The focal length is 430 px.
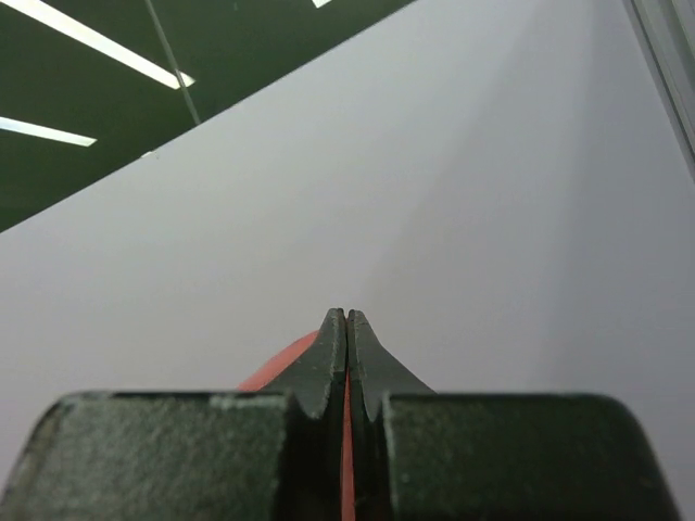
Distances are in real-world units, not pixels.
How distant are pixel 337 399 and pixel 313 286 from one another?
1.269 feet

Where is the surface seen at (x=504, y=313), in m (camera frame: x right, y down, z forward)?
(0.151, 0.047, 0.419)

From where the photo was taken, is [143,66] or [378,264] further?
[143,66]

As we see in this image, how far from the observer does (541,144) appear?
0.398 m

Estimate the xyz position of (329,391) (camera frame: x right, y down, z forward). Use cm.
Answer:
(-0.4, 2.4, 8.0)

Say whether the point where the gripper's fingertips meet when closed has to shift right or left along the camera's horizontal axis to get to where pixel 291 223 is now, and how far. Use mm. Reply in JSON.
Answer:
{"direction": "left", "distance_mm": 64}

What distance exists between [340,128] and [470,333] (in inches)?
9.81

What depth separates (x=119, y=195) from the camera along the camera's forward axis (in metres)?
0.510

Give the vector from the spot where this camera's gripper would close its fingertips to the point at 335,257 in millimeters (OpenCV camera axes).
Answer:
(-16, -27, 305)

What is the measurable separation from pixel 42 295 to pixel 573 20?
68.0cm

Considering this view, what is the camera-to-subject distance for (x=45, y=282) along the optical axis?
54.6 centimetres

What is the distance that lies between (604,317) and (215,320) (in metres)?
0.408

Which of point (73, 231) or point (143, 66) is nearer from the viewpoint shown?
point (73, 231)

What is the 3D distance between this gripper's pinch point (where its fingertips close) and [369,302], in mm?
302

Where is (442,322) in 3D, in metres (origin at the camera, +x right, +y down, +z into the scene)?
(0.092, 0.059, 0.434)

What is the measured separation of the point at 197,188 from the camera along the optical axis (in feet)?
1.593

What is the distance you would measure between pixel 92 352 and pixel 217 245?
0.228m

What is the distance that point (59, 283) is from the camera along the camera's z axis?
0.541 metres

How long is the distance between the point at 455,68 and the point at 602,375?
0.327 metres

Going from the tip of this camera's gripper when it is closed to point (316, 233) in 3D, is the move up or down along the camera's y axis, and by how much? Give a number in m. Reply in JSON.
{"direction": "up", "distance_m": 0.053}

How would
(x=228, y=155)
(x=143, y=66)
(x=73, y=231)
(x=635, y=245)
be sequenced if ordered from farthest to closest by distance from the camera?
(x=143, y=66)
(x=73, y=231)
(x=228, y=155)
(x=635, y=245)

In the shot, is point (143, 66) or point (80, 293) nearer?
point (80, 293)

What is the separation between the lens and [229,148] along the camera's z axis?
1.548ft

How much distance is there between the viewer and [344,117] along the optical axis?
1.440 feet

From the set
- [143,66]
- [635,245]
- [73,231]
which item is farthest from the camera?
[143,66]

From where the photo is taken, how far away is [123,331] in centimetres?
52.4

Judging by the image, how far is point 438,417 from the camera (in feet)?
0.109
